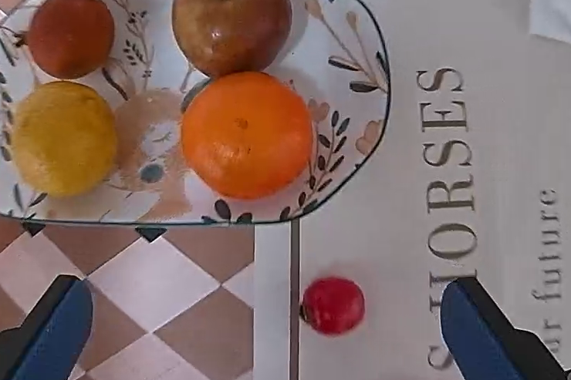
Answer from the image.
Operator: When the lemon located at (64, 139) is spotted after the big orange located at (248, 136) during a straight side-to-side glance across the photo, toward which side, left or right, is the glance moving?
(A) right (B) left
Robot: B
Operator: Want the lemon farther from the image centre? Push it from which side, left or right?
(A) right (B) left
Robot: A
